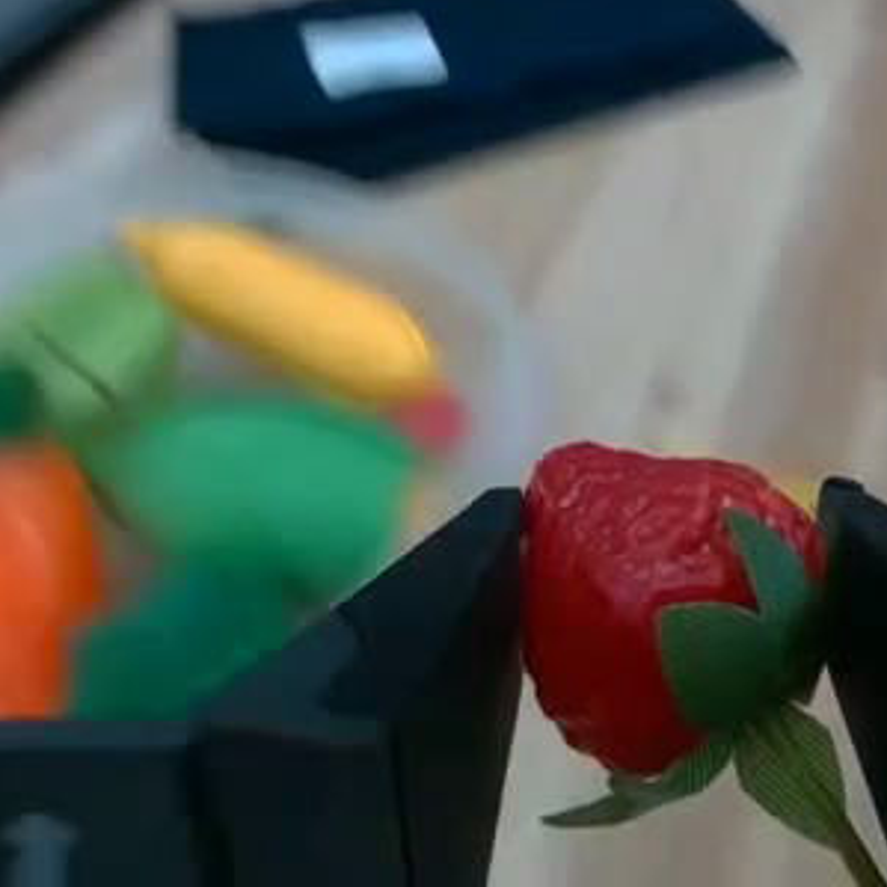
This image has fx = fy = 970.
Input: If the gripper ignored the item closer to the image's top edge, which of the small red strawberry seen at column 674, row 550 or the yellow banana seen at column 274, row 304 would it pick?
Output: the small red strawberry
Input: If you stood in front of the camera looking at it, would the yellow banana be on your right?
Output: yes
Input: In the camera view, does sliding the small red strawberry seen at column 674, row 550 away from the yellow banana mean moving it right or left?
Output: right
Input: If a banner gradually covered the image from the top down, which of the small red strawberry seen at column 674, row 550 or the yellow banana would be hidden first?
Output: the yellow banana
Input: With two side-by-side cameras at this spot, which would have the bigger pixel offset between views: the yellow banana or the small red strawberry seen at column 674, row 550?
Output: the small red strawberry
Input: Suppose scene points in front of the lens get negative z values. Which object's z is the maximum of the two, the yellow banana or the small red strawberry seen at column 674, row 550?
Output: the small red strawberry
